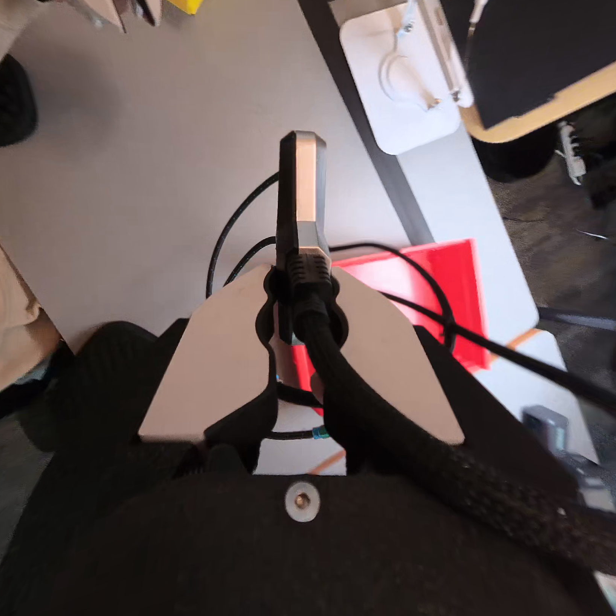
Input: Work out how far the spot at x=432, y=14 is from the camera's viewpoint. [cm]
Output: I'd estimate 33.7 cm.
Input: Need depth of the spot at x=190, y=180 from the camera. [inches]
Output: Approximately 18.0 in.
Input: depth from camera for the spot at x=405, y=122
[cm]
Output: About 51.1 cm.
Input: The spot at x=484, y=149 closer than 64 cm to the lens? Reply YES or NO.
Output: NO.
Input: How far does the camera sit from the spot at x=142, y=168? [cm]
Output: That's 44.2 cm.
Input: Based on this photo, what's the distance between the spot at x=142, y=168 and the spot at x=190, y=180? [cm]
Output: roughly 6.9 cm
